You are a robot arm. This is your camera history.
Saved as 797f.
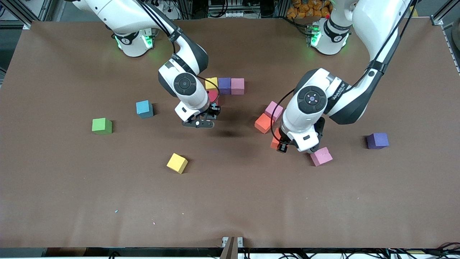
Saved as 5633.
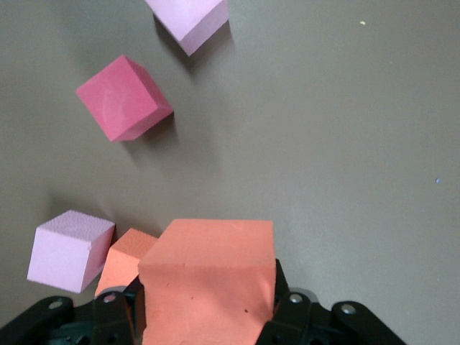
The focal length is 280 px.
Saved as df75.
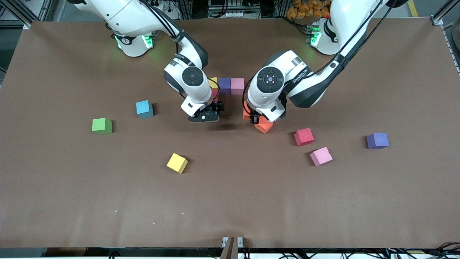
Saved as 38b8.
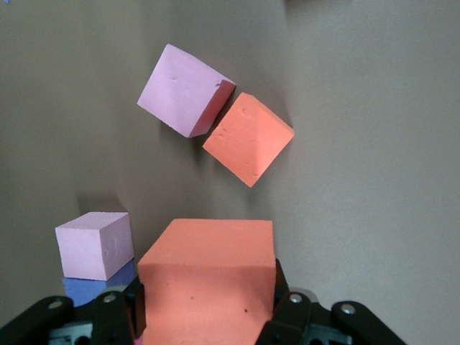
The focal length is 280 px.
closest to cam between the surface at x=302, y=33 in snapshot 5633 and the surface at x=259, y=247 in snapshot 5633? the surface at x=259, y=247 in snapshot 5633
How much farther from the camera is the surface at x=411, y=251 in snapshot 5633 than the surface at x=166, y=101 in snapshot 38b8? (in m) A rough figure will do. 0.09 m
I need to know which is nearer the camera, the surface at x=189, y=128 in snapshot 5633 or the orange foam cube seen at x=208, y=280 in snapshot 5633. the orange foam cube seen at x=208, y=280 in snapshot 5633
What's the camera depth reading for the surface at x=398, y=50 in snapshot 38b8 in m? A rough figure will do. approx. 0.26 m
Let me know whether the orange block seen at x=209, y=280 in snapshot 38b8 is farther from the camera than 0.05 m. yes
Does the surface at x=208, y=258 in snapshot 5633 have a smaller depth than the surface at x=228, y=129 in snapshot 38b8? yes
